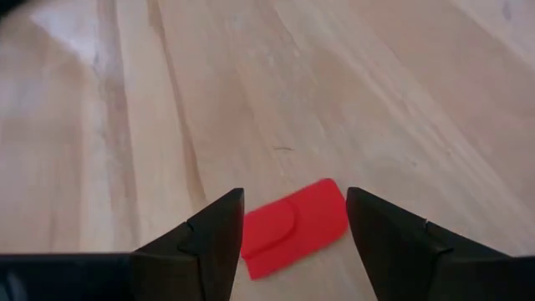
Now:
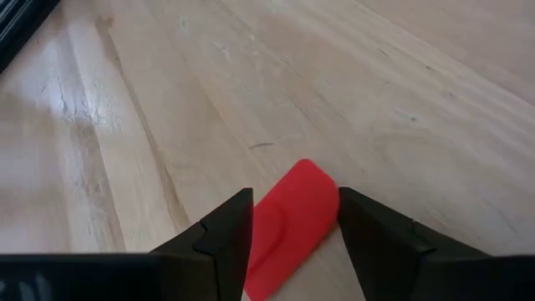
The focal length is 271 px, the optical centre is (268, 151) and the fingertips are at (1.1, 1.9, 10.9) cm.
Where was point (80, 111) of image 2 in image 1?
[112, 66]
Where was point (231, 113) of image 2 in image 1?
[264, 116]
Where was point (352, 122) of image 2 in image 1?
[365, 152]
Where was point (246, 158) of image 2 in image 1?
[268, 156]
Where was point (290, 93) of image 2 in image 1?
[319, 112]
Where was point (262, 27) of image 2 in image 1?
[308, 48]
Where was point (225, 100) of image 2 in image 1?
[260, 104]
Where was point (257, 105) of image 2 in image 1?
[288, 117]
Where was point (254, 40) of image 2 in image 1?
[298, 57]
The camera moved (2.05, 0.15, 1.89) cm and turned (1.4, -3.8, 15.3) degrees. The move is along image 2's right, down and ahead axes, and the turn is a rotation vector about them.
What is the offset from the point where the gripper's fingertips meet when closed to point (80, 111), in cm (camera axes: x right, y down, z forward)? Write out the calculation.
In image 1: (112, 66)
Lens distortion: small
With the camera's turn undone = (112, 66) rotated by (-1.4, 3.8, -15.3) degrees = (121, 116)
Parallax in x = 121 - 80 = 41 px
Pixels from centre = 121 - 268 = -147 px
Depth = (focal length · move right - pixels from centre · move ahead) / parallax = (271 · 2.05 - (-147) · 1.89) / 41 = (555.55 - (-277.83)) / 41 = 833.38 / 41 = 20.3 cm
Right of the camera = (x - centre x) · depth / focal length = (80 - 268) · 20.3 / 271 = -14.1 cm
Down from the camera = (y - centre y) · depth / focal length = (111 - 151) · 20.3 / 271 = -3.0 cm
From the fingertips = (right, down, depth) - fingertips = (-14.1, -3.0, 20.3) - (1.1, 1.9, 10.9) = (-15.2, -4.9, 9.4) cm
Would closing now pinch that exact spot? no
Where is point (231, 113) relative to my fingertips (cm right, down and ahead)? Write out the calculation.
In image 1: (264, 116)
Lens distortion: small
With the camera's turn undone = (264, 116) rotated by (-1.4, 3.8, -15.3) degrees = (274, 123)
Parallax in x = 274 - 231 = 43 px
Pixels from centre = 274 - 268 = 6 px
Depth = (focal length · move right - pixels from centre · move ahead) / parallax = (271 · 2.05 - 6 · 1.89) / 43 = (555.55 - 11.34) / 43 = 544.21 / 43 = 12.7 cm
Right of the camera = (x - centre x) · depth / focal length = (231 - 268) · 12.7 / 271 = -1.7 cm
Down from the camera = (y - centre y) · depth / focal length = (113 - 151) · 12.7 / 271 = -1.8 cm
From the fingertips = (right, down, depth) - fingertips = (-1.7, -1.8, 12.7) - (1.1, 1.9, 10.9) = (-2.8, -3.7, 1.8) cm
Would closing now pinch that exact spot? no
